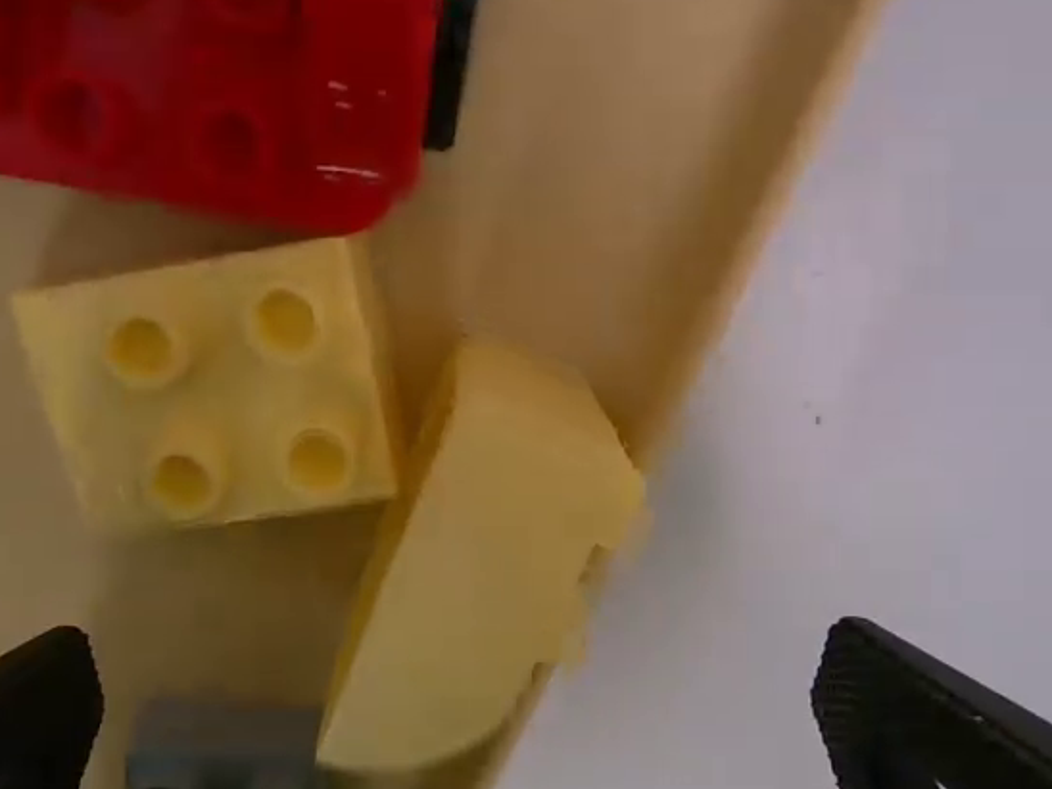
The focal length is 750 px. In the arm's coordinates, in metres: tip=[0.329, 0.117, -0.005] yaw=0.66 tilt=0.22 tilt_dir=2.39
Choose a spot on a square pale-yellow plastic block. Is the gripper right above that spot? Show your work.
Square pale-yellow plastic block: pixel (215, 390)
Where the gripper would land: (459, 665)
Error right in the picture ~ -0.029 m
Error up in the picture ~ 0.035 m
Picture right, in the arm's axes = (cos(yaw), sin(yaw)) = (cos(0.66), sin(0.66)) = (0.790, 0.613)
Picture up, in the arm's axes = (-sin(yaw), cos(yaw)) = (-0.613, 0.790)
Move = error right * picture right + error up * picture up = -0.029 * (0.790, 0.613) + 0.035 * (-0.613, 0.790) = (-0.044, 0.010) m
New position = tip + move = (0.329, 0.117) + (-0.044, 0.010) = (0.285, 0.127) m
Length of the move = sqrt((-0.044)**2 + 0.010**2) = 0.045 m
Lined up (within 0.02 m)? 0.045 >= 0.02, so no
